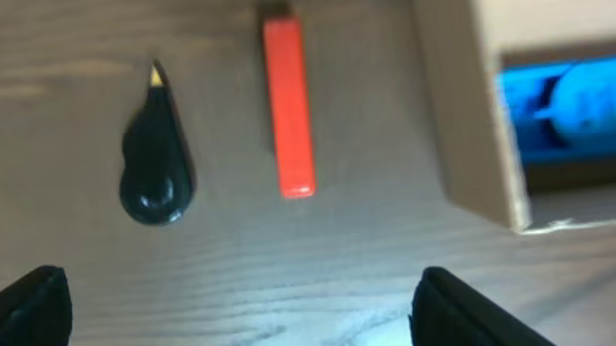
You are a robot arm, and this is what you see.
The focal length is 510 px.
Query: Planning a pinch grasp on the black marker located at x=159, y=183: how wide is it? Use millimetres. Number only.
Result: 38
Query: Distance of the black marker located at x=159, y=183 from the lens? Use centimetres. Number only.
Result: 30.9
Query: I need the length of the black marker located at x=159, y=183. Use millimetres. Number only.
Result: 104
